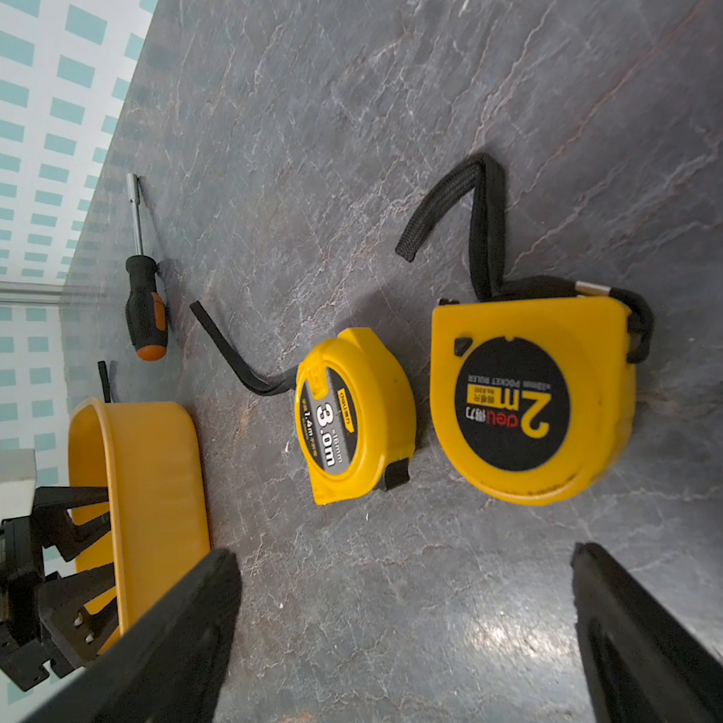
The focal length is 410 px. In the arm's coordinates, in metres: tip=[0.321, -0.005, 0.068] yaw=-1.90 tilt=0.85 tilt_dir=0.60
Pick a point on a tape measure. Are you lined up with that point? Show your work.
Tape measure: pixel (536, 355)
Spot straight below the gripper: (524, 507)
Gap right in the picture ≈ 0.017 m
Gap up in the picture ≈ 0.049 m
Picture right, in the arm's axes = (cos(yaw), sin(yaw)) = (cos(-1.90), sin(-1.90)) = (-0.323, -0.946)
Picture up, in the arm's axes = (-sin(yaw), cos(yaw)) = (0.946, -0.323)
Move = gap right × picture right + gap up × picture up = 0.017 × (-0.323, -0.946) + 0.049 × (0.946, -0.323) = (0.041, -0.032) m
Target = tip + move = (0.321, -0.005) + (0.041, -0.032) = (0.362, -0.037) m
Distance to move = √(0.041² + (-0.032)²) = 0.052 m
Lined up (within 0.02 m)? 0.052 ≥ 0.02, so no
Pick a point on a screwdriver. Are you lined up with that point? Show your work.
Screwdriver: pixel (142, 307)
Spot straight below the gripper: (524, 507)
Gap right in the picture ≈ -0.346 m
Gap up in the picture ≈ 0.086 m
Picture right, in the arm's axes = (cos(yaw), sin(yaw)) = (cos(-1.90), sin(-1.90)) = (-0.323, -0.946)
Picture up, in the arm's axes = (-sin(yaw), cos(yaw)) = (0.946, -0.323)
Move = gap right × picture right + gap up × picture up = -0.346 × (-0.323, -0.946) + 0.086 × (0.946, -0.323) = (0.193, 0.300) m
Target = tip + move = (0.321, -0.005) + (0.193, 0.300) = (0.514, 0.295) m
Distance to move = √(0.193² + 0.300²) = 0.357 m
Lined up (within 0.02 m)? 0.357 ≥ 0.02, so no
